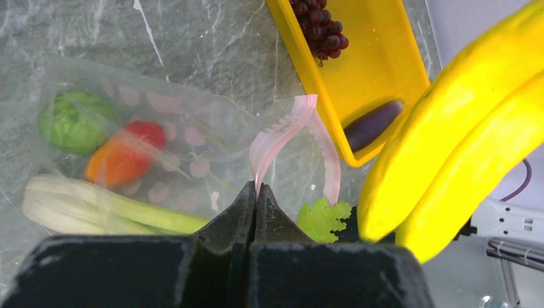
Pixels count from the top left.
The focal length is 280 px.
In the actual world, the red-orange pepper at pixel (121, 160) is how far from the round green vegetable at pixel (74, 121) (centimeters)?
7.0 centimeters
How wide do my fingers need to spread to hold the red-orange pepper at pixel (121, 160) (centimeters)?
5.8 centimeters
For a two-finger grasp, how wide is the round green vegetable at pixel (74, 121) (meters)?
0.079 meters
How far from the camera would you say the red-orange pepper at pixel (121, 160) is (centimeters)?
34.1 centimeters
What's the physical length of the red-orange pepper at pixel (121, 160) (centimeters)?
10.8 centimeters
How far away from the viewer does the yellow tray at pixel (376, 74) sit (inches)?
21.9 inches
